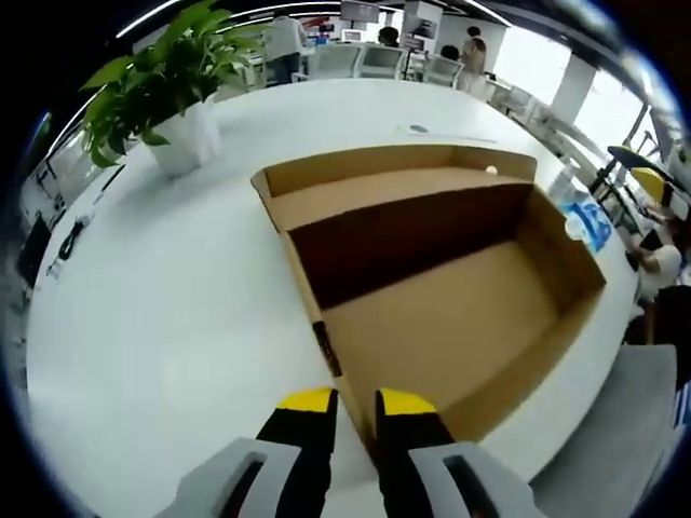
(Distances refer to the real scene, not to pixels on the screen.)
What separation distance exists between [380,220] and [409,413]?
0.397 ft

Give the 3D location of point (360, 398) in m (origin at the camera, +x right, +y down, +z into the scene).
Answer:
(0.003, 0.087, 0.153)

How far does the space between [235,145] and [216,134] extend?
0.058 m

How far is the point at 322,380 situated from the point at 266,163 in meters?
0.326

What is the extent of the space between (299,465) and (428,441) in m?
0.043

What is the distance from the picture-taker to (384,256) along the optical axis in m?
0.187

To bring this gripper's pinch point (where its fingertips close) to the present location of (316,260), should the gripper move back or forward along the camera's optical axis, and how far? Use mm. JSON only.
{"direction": "forward", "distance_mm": 34}

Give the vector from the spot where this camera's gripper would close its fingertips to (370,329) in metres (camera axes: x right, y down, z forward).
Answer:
(0.015, -0.010, 0.064)

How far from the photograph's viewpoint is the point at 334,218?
0.446ft

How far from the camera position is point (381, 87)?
1.936 feet

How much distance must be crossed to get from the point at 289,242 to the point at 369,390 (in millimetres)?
120

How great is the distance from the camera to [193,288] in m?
0.205

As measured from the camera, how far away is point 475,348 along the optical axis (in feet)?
0.611

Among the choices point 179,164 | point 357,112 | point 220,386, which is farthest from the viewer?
point 357,112

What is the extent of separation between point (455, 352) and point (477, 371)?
0.030 meters

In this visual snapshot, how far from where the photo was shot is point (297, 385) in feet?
0.565

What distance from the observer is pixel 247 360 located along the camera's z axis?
17.8 cm

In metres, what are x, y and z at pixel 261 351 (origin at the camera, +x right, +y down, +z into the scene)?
(-0.083, 0.062, 0.183)

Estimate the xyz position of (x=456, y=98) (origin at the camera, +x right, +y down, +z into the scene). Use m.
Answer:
(0.414, -0.755, 0.644)

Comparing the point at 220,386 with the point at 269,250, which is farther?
the point at 269,250

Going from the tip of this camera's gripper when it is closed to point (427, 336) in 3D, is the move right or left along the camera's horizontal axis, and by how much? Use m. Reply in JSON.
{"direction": "right", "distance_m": 0.066}

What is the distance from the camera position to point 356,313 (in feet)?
0.627

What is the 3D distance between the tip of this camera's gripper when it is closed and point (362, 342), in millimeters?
58

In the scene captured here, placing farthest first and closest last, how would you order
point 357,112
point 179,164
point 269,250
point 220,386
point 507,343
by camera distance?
point 357,112
point 179,164
point 269,250
point 507,343
point 220,386

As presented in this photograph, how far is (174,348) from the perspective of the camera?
0.566 feet

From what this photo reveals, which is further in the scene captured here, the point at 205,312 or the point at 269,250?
the point at 269,250

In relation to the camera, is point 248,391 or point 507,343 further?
point 507,343
